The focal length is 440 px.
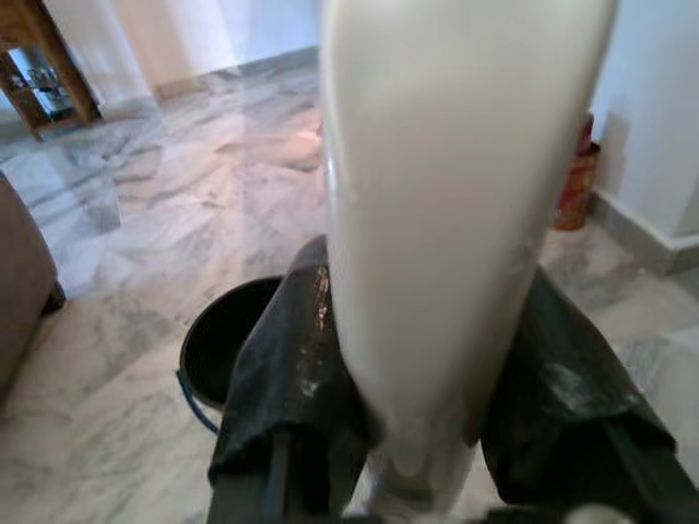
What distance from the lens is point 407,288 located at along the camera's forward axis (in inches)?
3.10

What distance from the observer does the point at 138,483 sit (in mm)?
888

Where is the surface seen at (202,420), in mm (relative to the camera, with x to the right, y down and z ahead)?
(-248, 275, 737)

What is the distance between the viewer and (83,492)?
895mm

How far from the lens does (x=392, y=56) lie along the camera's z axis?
0.07 m

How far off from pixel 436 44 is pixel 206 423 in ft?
2.57

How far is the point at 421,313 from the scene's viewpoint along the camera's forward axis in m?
0.08

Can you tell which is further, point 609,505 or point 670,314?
point 670,314

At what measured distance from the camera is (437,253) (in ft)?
0.25

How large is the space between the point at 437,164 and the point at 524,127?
0.045 ft

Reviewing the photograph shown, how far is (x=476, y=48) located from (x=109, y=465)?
1115mm

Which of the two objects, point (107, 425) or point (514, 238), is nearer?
point (514, 238)

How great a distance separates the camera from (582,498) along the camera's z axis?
0.273ft

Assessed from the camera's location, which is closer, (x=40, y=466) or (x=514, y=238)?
(x=514, y=238)

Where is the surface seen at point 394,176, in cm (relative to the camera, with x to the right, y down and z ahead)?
(0.7, -1.3, 7.2)

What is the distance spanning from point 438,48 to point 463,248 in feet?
0.10

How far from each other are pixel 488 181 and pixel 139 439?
1090mm

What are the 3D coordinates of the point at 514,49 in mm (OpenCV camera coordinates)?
(23, -29, 62)

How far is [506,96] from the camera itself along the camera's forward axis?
0.212 ft

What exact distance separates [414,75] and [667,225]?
44.53 inches

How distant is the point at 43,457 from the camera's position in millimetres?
966
